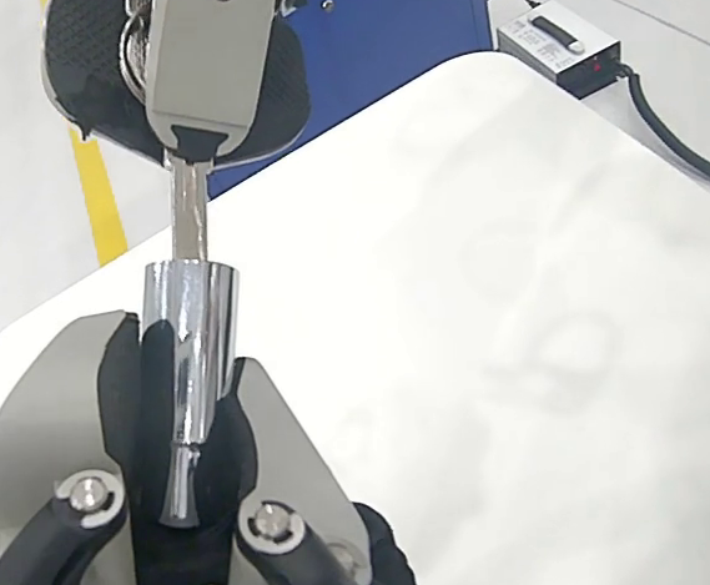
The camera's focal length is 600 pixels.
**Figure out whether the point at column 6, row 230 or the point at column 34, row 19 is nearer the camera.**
That would be the point at column 6, row 230.

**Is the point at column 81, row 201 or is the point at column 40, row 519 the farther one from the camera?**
The point at column 81, row 201 is further away.

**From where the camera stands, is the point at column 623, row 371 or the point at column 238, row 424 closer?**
The point at column 238, row 424, I think.

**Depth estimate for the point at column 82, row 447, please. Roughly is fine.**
Close to 86 mm.

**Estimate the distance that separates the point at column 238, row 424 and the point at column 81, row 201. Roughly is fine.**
I get 1977 mm.

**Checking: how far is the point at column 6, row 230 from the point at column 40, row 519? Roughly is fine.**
Estimated: 2186 mm.

